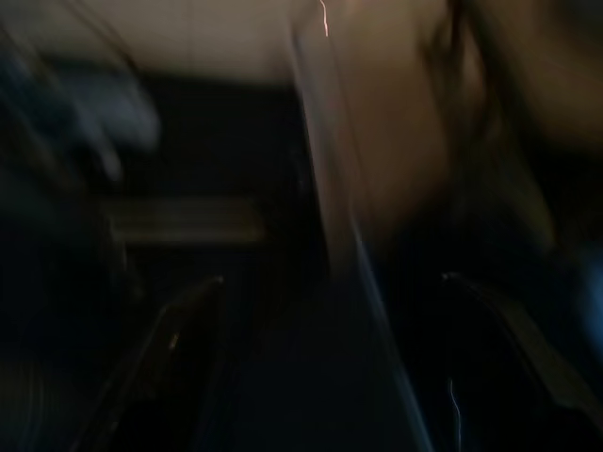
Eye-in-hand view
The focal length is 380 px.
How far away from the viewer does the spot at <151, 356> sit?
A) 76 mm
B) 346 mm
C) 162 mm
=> A
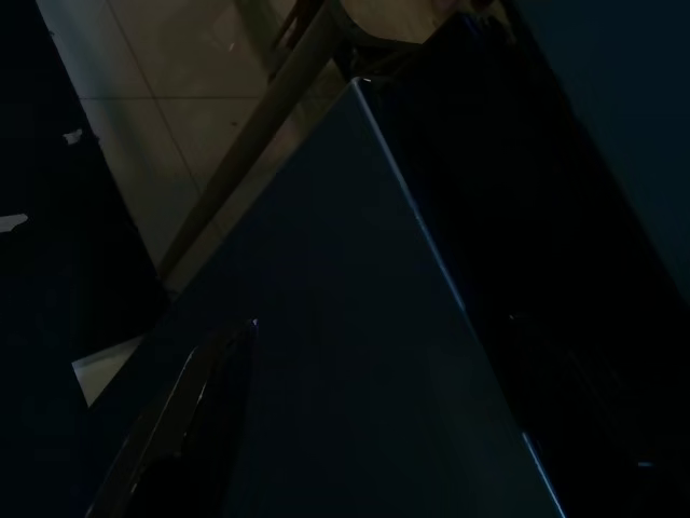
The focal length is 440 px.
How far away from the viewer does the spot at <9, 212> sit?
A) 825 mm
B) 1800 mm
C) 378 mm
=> A
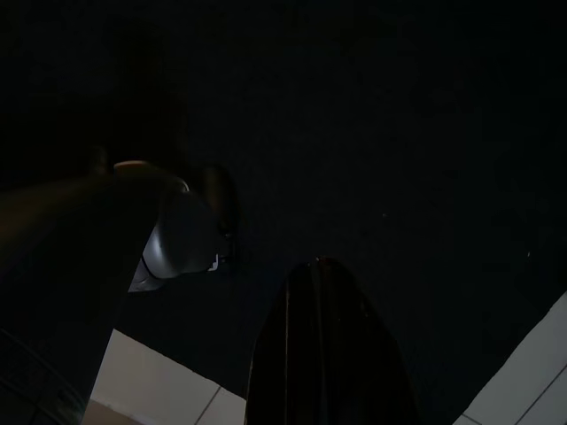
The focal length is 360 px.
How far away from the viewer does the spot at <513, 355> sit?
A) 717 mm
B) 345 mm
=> A
